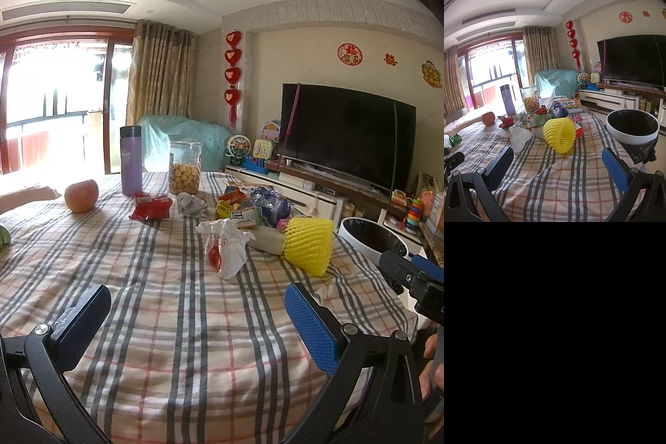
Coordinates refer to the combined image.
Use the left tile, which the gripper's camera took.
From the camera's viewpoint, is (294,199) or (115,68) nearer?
(294,199)

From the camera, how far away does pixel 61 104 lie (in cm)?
243.8

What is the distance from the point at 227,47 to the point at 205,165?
5.095ft

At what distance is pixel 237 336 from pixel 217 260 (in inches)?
5.08

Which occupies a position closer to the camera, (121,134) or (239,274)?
(239,274)

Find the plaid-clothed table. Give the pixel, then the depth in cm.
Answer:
(172, 341), 18.5 cm

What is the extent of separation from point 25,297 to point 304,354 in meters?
0.344

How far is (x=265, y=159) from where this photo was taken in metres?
1.909

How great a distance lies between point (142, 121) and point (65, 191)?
85.81 inches

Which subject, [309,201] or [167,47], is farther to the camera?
[167,47]

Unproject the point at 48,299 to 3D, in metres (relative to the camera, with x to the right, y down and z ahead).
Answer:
(-0.215, 0.099, 0.185)

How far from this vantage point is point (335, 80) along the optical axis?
1391 mm

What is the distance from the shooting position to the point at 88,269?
10.12 inches

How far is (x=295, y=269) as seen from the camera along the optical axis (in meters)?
0.316

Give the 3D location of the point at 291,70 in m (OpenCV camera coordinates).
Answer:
(0.753, -1.517, 1.646)

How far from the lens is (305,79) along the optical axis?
62.63 inches

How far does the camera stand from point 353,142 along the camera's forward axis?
1.336 meters

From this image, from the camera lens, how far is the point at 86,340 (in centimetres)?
6.7
